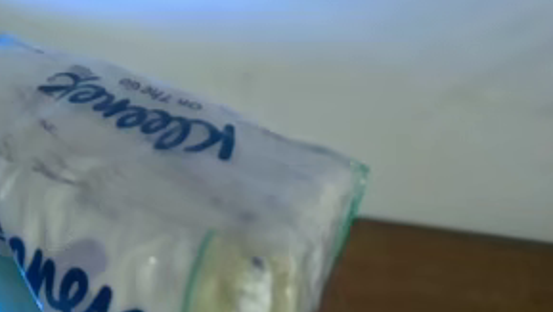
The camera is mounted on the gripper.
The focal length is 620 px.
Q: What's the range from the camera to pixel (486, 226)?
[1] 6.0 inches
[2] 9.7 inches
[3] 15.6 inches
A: 3
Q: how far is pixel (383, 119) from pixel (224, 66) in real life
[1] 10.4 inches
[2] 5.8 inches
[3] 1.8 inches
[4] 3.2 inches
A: 4
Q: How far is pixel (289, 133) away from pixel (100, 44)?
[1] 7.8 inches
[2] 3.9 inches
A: 2
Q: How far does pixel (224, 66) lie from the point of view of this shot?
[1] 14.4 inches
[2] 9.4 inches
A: 2
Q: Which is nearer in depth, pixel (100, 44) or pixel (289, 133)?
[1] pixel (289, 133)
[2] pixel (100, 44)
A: 2
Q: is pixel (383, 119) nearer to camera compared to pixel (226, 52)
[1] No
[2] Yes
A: 1
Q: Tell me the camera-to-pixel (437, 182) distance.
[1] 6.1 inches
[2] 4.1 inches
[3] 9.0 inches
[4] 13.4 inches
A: 4
